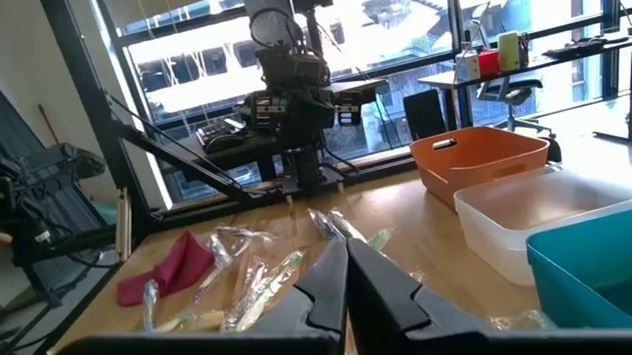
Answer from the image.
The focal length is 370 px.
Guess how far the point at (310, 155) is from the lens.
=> 74.3 cm
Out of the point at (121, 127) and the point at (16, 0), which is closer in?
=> the point at (121, 127)
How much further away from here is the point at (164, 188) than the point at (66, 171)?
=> 230.5 cm
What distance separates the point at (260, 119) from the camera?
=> 57.4 cm
